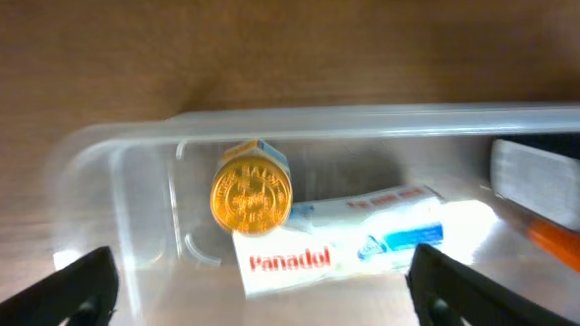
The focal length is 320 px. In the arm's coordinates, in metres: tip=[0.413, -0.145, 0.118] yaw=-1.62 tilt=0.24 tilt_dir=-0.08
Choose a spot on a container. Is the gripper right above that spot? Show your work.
Container: pixel (131, 171)
Going straight down, the gripper lands at: (263, 190)
Offset right in the picture ≈ -0.090 m
Offset up in the picture ≈ -0.008 m, ignoring height (the point only appears above the landing spot because of the viewpoint)
Picture right, in the arm's axes = (cos(yaw), sin(yaw)) = (cos(-1.62), sin(-1.62)) = (-0.049, -0.999)
Picture up, in the arm's axes = (-sin(yaw), cos(yaw)) = (0.999, -0.049)
Move = offset right * picture right + offset up * picture up = -0.090 * (-0.049, -0.999) + (-0.008) * (0.999, -0.049) = (-0.004, 0.090) m
Goal = tip + move = (0.413, -0.145) + (-0.004, 0.090) = (0.409, -0.055) m
Length of the move = sqrt((-0.004)^2 + 0.090^2) = 0.090 m
Lined up (within 0.02 m)? 0.090 >= 0.02, so no
